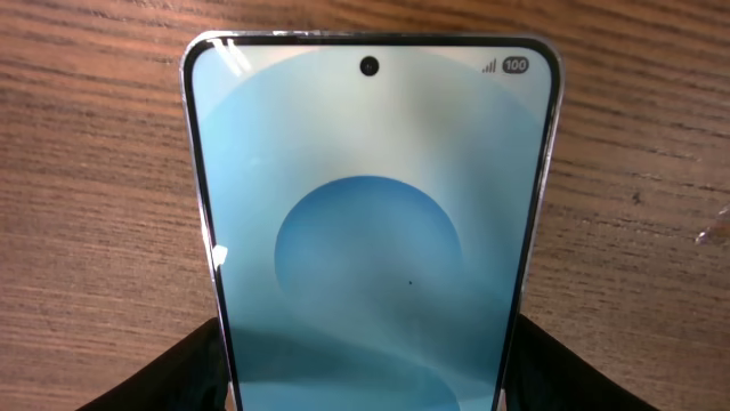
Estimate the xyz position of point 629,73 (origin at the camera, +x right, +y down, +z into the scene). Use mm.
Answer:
(55, -28, 77)

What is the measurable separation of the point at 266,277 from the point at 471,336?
0.156 ft

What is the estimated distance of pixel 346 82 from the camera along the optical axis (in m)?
0.064

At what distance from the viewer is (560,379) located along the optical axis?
0.066 meters

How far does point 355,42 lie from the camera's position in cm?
6.2

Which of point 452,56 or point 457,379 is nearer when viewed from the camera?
point 452,56

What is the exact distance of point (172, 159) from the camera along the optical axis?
0.084m

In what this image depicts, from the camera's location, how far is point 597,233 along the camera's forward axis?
90 millimetres

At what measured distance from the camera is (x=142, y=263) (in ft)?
0.306

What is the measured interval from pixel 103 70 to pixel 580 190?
0.108 m

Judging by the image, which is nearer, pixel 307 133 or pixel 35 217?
pixel 307 133

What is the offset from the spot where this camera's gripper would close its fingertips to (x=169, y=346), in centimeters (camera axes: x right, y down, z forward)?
(-5.4, 0.5, 0.7)

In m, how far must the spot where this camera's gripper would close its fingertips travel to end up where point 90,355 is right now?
0.078

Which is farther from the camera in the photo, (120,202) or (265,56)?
(120,202)

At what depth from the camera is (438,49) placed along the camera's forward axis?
6.2 cm

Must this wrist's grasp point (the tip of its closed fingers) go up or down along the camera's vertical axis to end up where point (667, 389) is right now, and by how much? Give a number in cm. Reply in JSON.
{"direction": "down", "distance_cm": 2.0}

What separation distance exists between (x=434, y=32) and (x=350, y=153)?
0.031 metres

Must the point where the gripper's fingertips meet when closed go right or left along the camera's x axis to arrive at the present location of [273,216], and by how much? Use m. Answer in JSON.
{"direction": "left", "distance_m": 0.017}

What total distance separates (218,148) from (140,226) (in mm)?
39

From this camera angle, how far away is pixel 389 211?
7.2 centimetres

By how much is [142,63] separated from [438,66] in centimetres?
6.1

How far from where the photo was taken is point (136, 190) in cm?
8.6

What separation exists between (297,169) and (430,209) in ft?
0.088

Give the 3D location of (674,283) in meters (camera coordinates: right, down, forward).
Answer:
(0.080, 0.020, 0.094)

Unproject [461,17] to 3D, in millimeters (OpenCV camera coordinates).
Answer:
(19, -37, 73)
